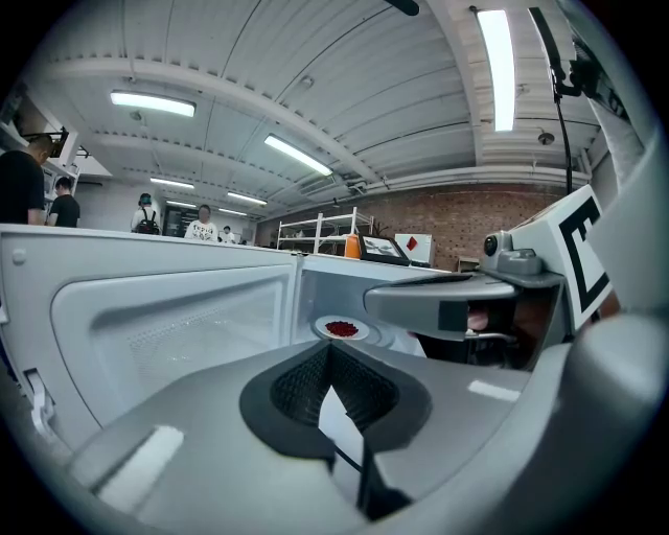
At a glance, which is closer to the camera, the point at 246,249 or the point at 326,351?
the point at 326,351

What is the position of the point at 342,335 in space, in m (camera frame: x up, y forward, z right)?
(-0.194, 0.403, 0.028)

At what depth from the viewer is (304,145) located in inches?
88.10

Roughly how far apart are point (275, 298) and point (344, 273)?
0.461 feet

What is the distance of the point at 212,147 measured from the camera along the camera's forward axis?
206.5cm

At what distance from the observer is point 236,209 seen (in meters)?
4.18

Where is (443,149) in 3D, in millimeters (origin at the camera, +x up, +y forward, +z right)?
(1686, 1750, 1652)

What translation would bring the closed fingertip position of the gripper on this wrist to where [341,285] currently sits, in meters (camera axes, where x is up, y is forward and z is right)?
(-0.028, 0.476, 0.027)

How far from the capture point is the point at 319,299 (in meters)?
0.59

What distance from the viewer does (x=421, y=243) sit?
1945mm

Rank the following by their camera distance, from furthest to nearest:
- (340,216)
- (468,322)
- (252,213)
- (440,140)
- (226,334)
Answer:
(252,213) → (340,216) → (440,140) → (226,334) → (468,322)

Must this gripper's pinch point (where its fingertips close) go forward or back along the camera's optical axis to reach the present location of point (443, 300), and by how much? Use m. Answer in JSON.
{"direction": "back", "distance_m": 0.031}

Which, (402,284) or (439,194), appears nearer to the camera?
(402,284)

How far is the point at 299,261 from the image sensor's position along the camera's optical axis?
1.055ft

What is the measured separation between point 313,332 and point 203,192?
5.35 m

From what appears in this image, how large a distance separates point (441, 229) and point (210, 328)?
2871mm

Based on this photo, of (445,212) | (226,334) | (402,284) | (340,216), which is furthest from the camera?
(340,216)

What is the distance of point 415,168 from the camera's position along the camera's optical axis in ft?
7.92

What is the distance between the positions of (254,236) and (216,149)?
292.7cm

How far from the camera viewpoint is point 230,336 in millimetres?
157

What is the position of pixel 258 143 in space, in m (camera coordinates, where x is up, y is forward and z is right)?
(2.023, 2.148, -1.224)

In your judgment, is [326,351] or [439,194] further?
[439,194]

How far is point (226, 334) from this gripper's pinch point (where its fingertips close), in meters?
0.14

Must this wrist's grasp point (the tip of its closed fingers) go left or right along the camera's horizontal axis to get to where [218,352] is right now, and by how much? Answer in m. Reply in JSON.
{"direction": "left", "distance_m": 0.131}

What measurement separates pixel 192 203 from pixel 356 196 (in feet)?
15.09

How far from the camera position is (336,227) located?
3671mm

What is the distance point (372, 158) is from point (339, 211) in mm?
1575
